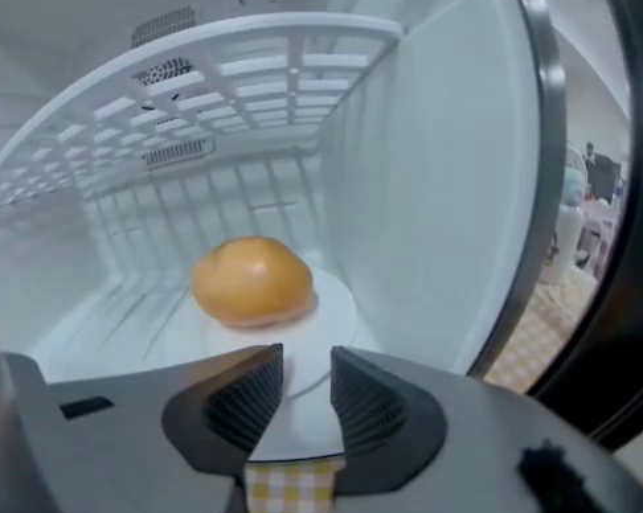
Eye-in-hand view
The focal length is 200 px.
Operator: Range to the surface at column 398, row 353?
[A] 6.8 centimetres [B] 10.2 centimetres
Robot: [B]
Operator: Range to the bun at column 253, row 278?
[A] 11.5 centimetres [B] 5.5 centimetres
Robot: [A]
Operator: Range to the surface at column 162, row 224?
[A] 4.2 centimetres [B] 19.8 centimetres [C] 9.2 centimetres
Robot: [B]
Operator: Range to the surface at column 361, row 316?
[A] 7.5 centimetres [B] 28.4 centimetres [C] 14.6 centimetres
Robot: [C]
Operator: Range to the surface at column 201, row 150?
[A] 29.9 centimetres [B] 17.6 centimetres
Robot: [B]
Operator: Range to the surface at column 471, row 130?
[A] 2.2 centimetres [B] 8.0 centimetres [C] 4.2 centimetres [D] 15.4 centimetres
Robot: [C]
